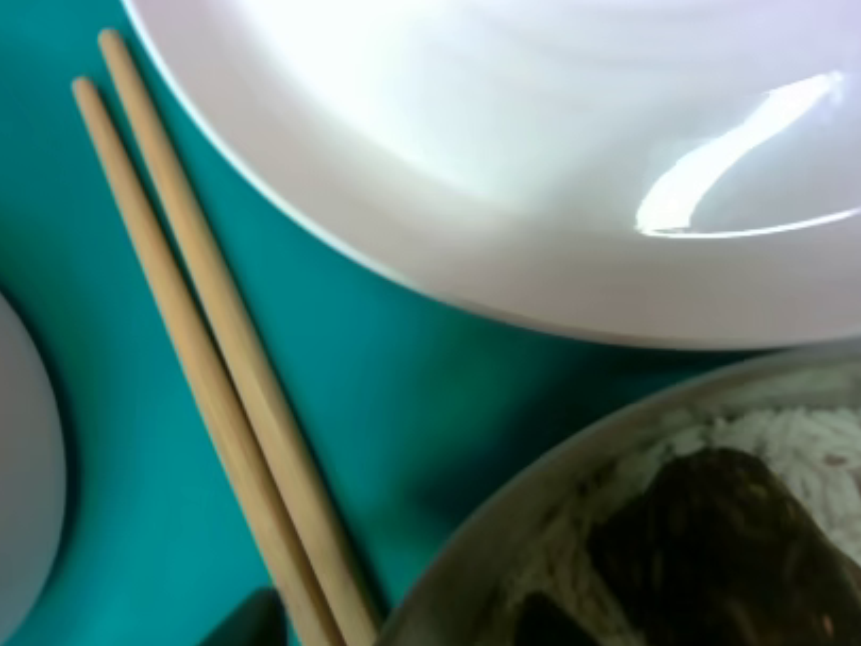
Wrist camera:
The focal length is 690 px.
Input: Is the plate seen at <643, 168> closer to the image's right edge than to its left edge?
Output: yes
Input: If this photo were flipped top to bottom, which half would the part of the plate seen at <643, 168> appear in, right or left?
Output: right
